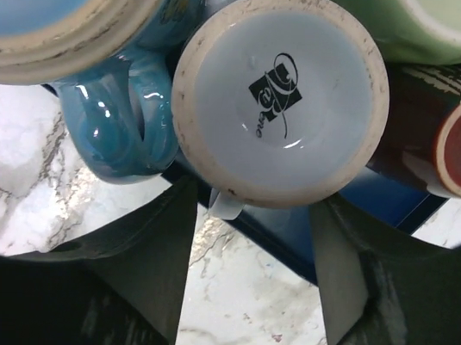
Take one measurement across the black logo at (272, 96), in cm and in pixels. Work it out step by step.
Real size ≈ 1.4 cm
Endpoints: (256, 99), (299, 93)
Size in pixels = √((299 − 256)² + (99 − 93)²) = 43 px
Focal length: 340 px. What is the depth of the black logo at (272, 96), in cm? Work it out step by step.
Distance = focal length × real size / size in pixels = 340 × 1.4 / 43 = 11.1 cm
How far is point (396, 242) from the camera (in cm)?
7.6
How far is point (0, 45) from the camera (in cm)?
7.0
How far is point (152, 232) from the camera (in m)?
0.090
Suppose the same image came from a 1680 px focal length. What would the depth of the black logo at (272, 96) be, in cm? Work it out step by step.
Distance = focal length × real size / size in pixels = 1680 × 1.4 / 43 = 54.7 cm
